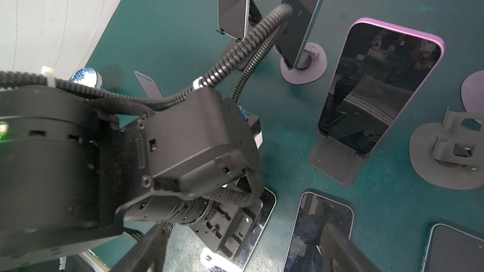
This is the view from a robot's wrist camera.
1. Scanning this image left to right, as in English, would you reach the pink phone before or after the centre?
after
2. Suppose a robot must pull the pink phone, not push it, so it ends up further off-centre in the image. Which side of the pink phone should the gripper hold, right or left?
right
